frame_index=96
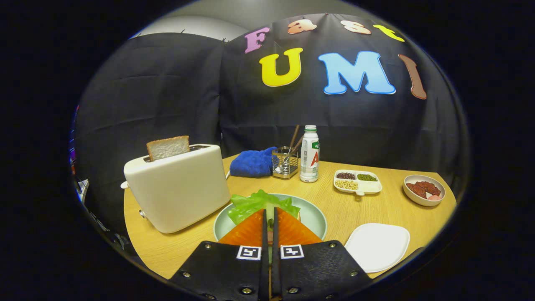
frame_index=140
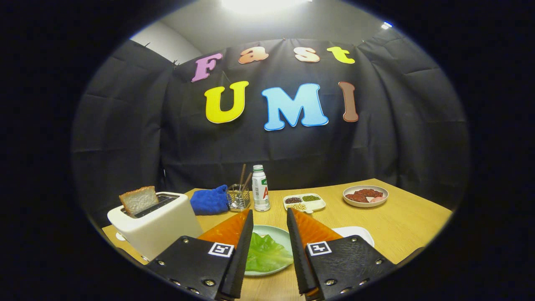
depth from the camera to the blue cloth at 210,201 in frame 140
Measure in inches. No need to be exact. 18 inches
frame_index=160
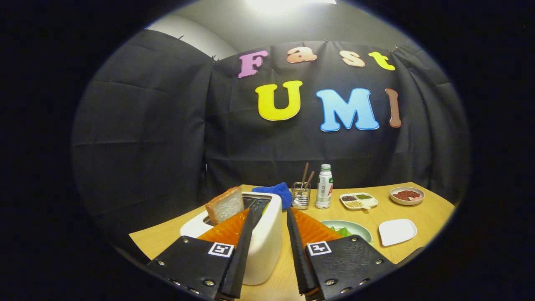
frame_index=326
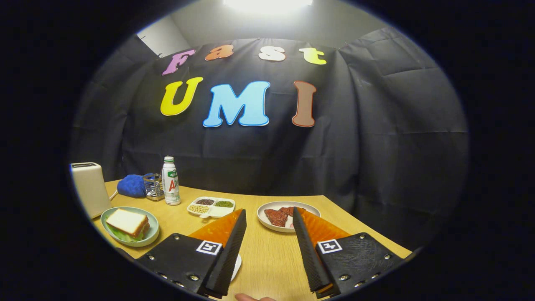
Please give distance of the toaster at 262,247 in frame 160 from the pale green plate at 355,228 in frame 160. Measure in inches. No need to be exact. 13 inches
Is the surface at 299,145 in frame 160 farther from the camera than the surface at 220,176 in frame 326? Yes
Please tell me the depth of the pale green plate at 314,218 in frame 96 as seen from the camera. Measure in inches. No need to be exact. 10 inches
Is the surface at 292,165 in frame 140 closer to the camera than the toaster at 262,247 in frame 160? No
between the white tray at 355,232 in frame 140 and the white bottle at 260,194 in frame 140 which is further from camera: The white bottle
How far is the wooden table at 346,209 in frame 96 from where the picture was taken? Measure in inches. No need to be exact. 11 inches
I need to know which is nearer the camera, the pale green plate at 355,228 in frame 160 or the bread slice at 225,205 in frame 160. The bread slice
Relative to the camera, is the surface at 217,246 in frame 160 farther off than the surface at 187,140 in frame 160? No
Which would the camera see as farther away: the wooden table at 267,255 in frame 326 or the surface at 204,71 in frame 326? The surface at 204,71 in frame 326
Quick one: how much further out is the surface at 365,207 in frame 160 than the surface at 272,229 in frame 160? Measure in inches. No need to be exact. 10 inches
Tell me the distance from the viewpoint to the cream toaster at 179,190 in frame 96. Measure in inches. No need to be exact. 8 inches
